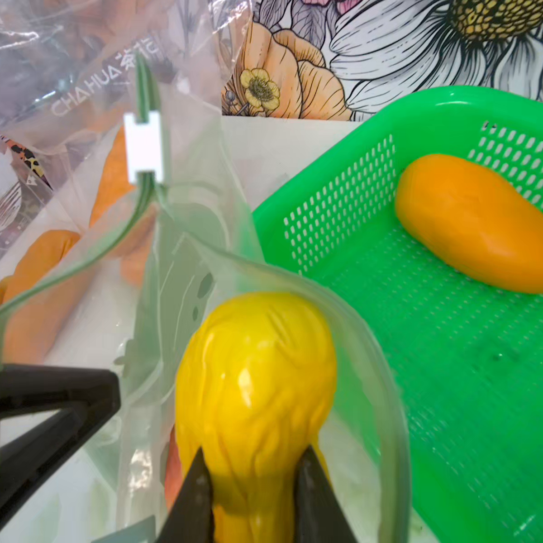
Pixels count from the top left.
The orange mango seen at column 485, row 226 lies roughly 0.237 metres from the fingertips.
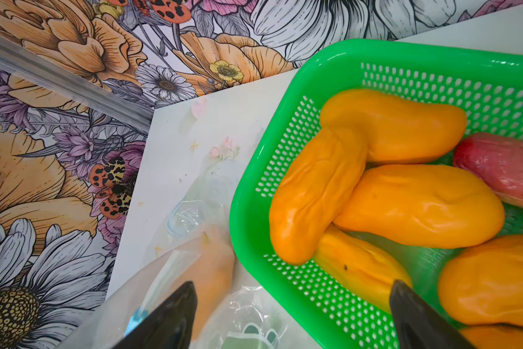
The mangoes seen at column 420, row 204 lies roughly 0.152 metres from the fingertips.
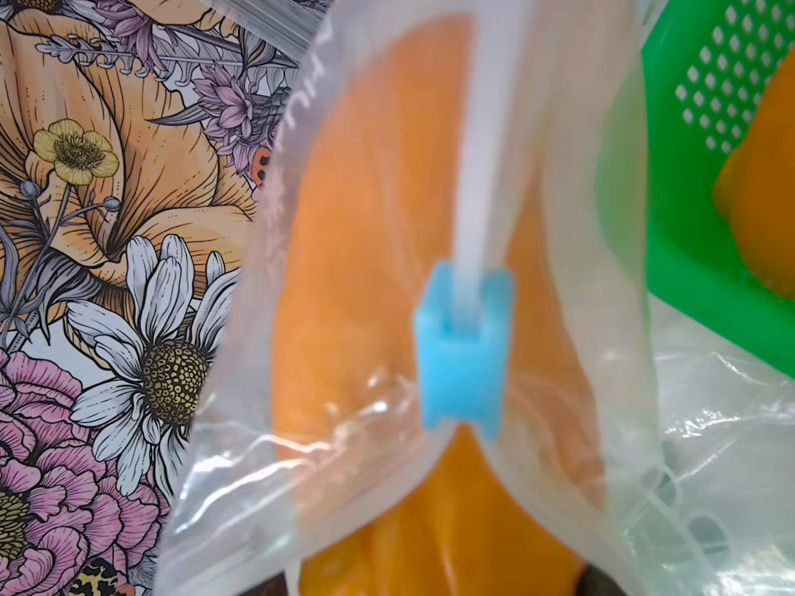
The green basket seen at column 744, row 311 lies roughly 0.131 metres from the fingertips.
